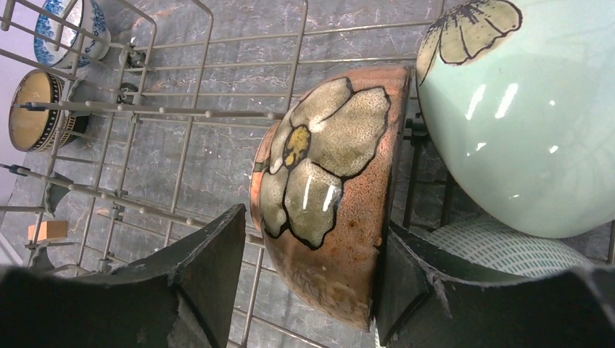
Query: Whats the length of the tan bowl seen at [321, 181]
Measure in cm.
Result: Approximately 9.5 cm.
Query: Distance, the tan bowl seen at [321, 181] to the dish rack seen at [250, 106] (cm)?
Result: Approximately 23.0 cm.
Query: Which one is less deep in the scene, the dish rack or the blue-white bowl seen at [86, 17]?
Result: The dish rack.
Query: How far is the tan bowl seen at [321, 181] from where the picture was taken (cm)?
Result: Approximately 10.9 cm.
